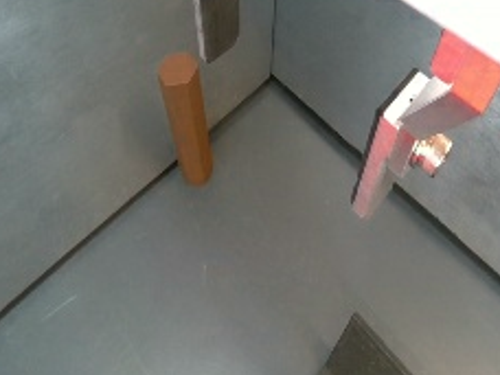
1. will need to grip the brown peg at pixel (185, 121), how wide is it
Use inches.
Around 1.2 in
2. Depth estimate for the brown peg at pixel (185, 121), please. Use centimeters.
Around 29.1 cm
